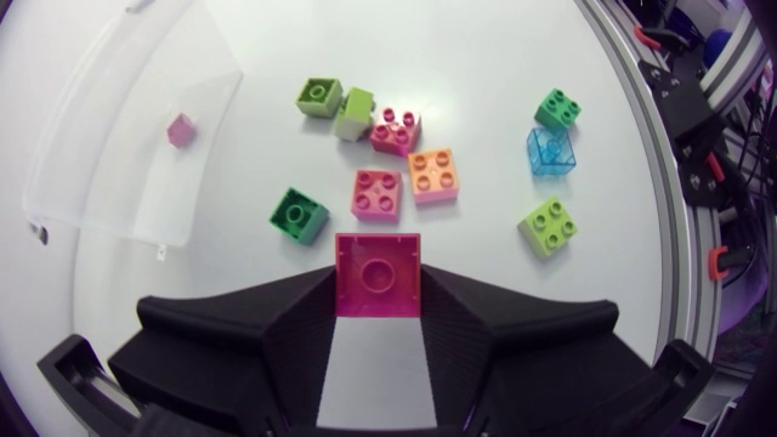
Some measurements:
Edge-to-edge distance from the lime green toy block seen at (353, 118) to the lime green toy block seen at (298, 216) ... 5.5 centimetres
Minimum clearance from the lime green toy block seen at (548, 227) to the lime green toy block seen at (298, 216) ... 13.5 centimetres
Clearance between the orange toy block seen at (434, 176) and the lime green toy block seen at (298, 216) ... 6.2 centimetres
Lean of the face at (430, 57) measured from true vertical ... 90°
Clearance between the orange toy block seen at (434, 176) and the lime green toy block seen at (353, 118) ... 3.8 centimetres
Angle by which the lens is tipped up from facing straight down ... 17°
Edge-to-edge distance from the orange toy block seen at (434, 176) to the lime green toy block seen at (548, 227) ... 4.8 centimetres
